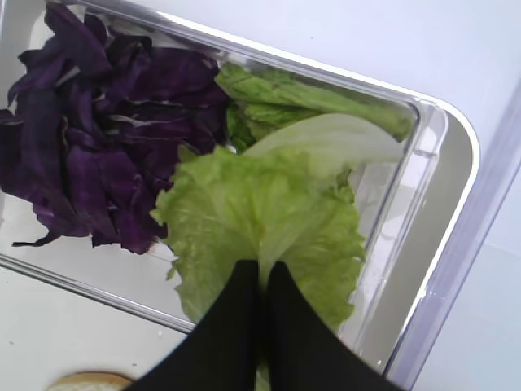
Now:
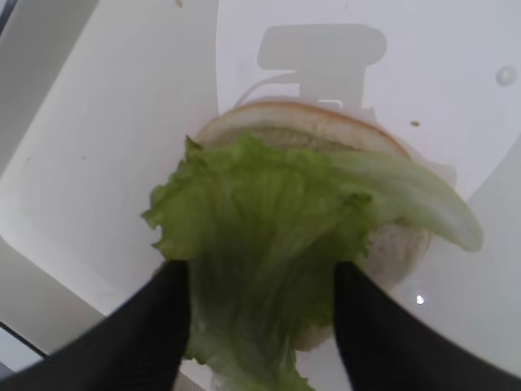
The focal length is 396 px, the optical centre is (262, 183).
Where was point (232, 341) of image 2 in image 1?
out of view
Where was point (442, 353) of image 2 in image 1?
on the gripper
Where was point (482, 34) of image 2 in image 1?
[139, 321]
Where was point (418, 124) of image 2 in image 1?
[135, 364]
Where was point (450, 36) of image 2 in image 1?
[126, 325]
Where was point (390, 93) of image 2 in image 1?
[116, 355]
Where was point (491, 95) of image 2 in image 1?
[158, 343]
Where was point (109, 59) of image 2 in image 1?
out of view
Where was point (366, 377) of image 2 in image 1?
on the gripper
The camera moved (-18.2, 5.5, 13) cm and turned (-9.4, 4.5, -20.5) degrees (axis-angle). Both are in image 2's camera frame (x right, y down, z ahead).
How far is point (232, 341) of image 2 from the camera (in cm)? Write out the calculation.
Same point in image 1: out of view, so can't triangulate
Estimated depth ~ 12.2 cm
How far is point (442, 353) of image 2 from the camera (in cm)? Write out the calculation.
Same point in image 1: it moves with the camera, so can't triangulate
Estimated depth ~ 7.2 cm
